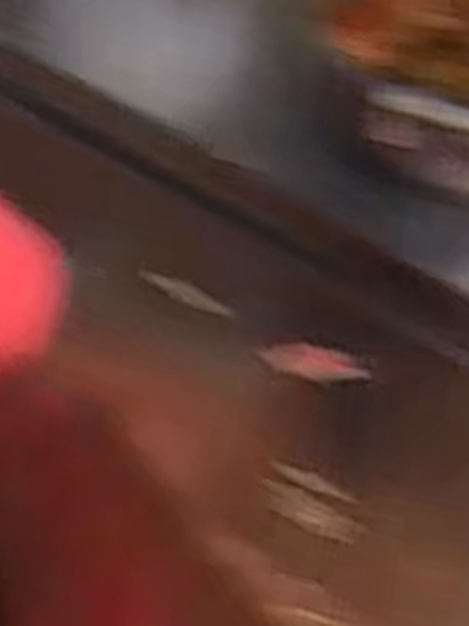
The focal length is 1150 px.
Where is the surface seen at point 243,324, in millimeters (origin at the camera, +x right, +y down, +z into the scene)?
(6, 7, 749)

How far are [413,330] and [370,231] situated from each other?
2.70 inches

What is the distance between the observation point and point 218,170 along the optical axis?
599 mm

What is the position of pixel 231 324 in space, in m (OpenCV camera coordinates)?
(-0.001, 0.007, 0.752)

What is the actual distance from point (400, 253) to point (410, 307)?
0.128ft

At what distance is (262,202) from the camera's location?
1.965 ft

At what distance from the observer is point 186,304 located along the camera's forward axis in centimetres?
75.5

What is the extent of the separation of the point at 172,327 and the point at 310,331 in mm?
95

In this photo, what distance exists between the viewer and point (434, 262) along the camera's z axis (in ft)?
1.82

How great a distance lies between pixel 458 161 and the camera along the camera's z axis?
1.561ft

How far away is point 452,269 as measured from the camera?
552 mm

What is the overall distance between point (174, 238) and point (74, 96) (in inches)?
5.35

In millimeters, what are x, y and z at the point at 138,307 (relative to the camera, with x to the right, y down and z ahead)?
(-62, -5, 766)

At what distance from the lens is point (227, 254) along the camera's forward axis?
28.30 inches

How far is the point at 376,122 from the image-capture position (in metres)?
0.46

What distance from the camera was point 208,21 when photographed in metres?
0.62
